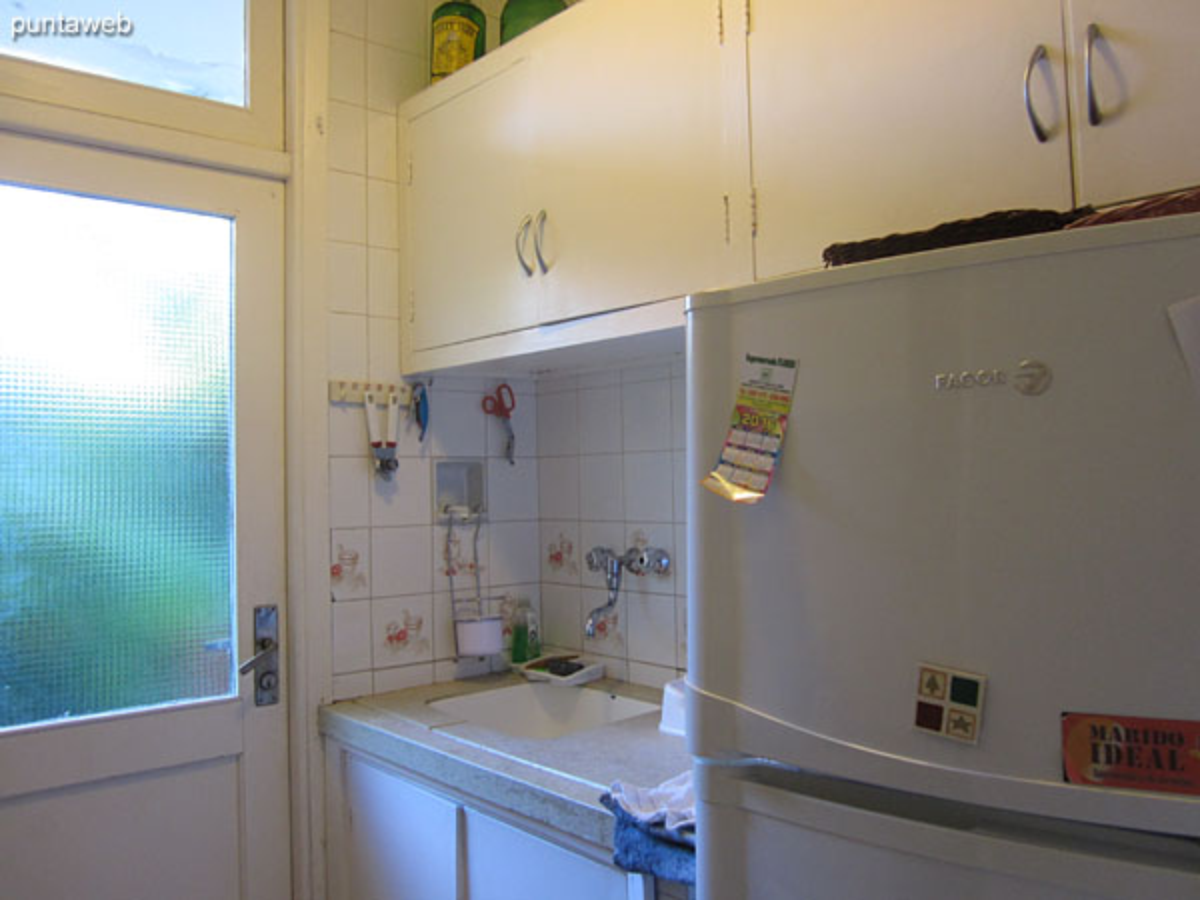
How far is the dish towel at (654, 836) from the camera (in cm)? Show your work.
Edges: (686, 771), (686, 886)
Real size ≈ 15.5 cm
Apparent size = 886 − 771 = 115 px
Focal length ≈ 900 px
Distance from the camera = focal length × real size / apparent size = 900 × 15.5 / 115 = 121.3 cm
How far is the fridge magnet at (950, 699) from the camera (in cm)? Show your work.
Edges: (915, 696), (983, 708)
Real size ≈ 5.6 cm
Apparent size = √((983 − 915)² + (708 − 696)²) = 69 px
Distance from the camera = focal length × real size / apparent size = 900 × 5.6 / 69 = 73.0 cm
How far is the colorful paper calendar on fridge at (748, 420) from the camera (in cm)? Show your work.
Edges: (779, 357), (730, 502)
Real size ≈ 14.7 cm
Apparent size = √((779 − 730)² + (502 − 357)²) = 153 px
Distance from the camera = focal length × real size / apparent size = 900 × 14.7 / 153 = 86.5 cm
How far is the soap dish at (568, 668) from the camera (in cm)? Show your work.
Edges: (520, 670), (603, 670)
Real size ≈ 19.5 cm
Apparent size = 603 − 520 = 83 px
Distance from the camera = focal length × real size / apparent size = 900 × 19.5 / 83 = 211.4 cm
